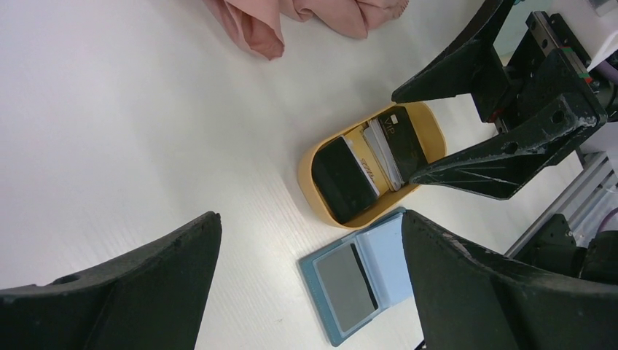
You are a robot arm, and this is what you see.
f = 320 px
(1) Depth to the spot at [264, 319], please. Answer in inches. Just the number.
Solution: 12.8
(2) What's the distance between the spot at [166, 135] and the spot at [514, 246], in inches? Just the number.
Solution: 20.3
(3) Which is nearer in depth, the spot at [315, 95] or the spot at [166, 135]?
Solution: spot at [166, 135]
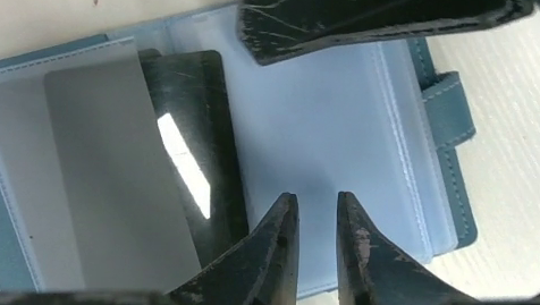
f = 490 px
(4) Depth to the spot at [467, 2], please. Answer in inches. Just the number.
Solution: 3.3
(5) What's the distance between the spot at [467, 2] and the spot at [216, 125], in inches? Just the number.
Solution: 3.6
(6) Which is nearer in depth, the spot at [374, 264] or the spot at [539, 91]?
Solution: spot at [374, 264]
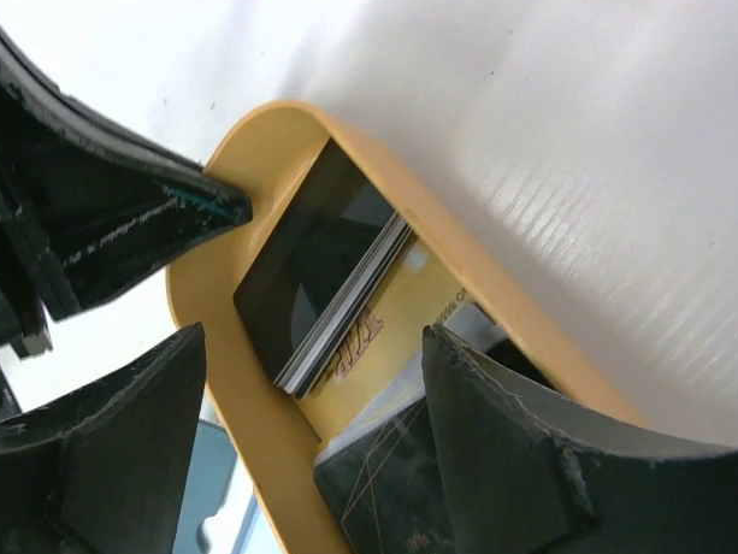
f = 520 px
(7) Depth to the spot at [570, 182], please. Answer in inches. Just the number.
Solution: 6.6
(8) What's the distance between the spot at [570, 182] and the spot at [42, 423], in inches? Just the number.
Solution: 6.0
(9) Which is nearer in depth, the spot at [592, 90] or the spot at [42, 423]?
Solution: spot at [42, 423]
